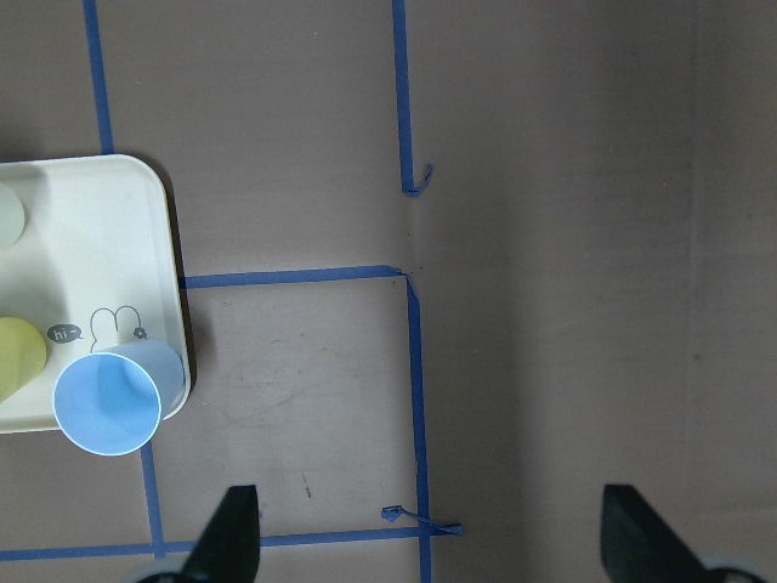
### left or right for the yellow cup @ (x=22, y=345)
left

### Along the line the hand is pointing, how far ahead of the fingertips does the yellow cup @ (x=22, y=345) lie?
around 27.6 centimeters

